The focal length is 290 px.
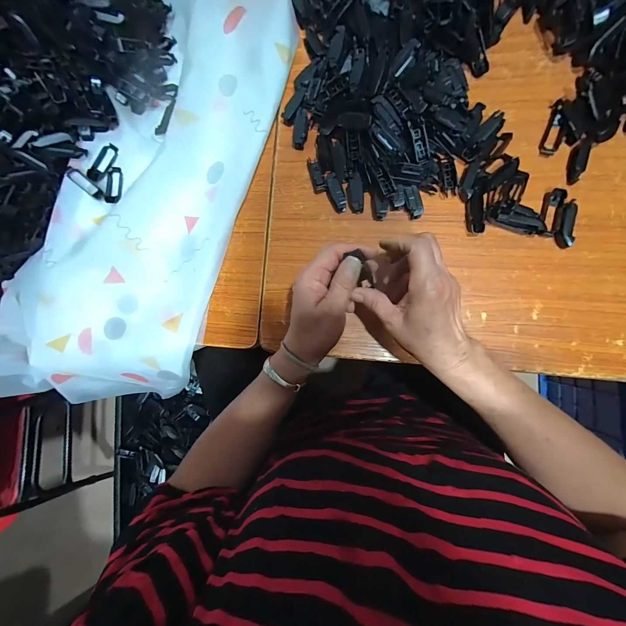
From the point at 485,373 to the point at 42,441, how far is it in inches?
40.01

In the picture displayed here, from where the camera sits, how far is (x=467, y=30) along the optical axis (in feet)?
1.131

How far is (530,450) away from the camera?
0.266 m

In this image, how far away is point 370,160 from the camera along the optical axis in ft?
1.173

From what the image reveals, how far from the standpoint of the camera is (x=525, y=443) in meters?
0.267

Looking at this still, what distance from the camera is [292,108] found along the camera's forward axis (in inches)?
15.31

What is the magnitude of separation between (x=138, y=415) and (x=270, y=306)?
56.1 centimetres

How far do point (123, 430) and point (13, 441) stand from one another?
0.259 metres

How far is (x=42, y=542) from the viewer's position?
103.9 centimetres

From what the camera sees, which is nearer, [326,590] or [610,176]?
[326,590]

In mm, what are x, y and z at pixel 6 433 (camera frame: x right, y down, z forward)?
(-718, 283, 679)

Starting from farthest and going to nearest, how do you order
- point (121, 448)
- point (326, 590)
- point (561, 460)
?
point (121, 448) → point (561, 460) → point (326, 590)

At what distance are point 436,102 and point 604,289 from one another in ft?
0.954

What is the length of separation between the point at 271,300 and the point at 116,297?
216 mm

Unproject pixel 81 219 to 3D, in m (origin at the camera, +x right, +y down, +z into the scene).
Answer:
(-0.314, -0.127, 0.393)

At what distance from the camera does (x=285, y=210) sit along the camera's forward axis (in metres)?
0.393

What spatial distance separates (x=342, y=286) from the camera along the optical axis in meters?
0.281

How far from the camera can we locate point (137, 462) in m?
0.696

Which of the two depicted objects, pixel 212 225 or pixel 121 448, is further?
pixel 121 448

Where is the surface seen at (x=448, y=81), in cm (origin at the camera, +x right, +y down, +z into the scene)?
(15.7, -26.8, 33.5)

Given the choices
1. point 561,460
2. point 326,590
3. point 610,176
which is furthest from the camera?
point 610,176

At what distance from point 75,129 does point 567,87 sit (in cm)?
63.8

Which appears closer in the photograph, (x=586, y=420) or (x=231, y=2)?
(x=231, y=2)
